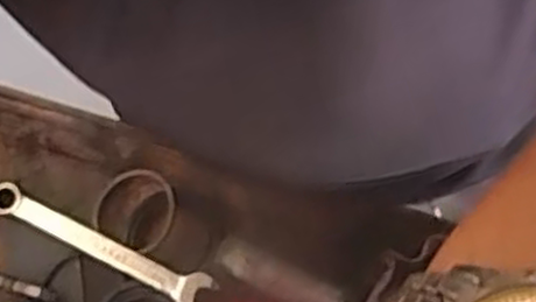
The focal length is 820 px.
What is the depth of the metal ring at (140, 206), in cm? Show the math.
Endpoints: (158, 173), (120, 242)
Physical span ~ 5.4 cm
Span in pixels = sqrt((158 - 120)**2 + (242 - 173)**2) = 79 px
Distance = focal length * physical span / span in pixels = 820 * 5.4 / 79 = 56.1 cm
